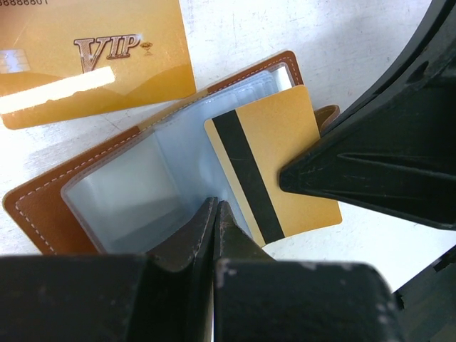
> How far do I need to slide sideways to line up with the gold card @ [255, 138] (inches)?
My estimate is 0.8 inches right.
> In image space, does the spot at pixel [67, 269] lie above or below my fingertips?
The spot at pixel [67, 269] appears below the fingertips in the picture.
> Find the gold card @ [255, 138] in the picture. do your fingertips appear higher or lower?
In the picture, the fingertips appear lower than the gold card @ [255, 138].
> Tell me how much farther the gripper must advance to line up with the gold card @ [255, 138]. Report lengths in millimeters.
Approximately 25 millimeters.
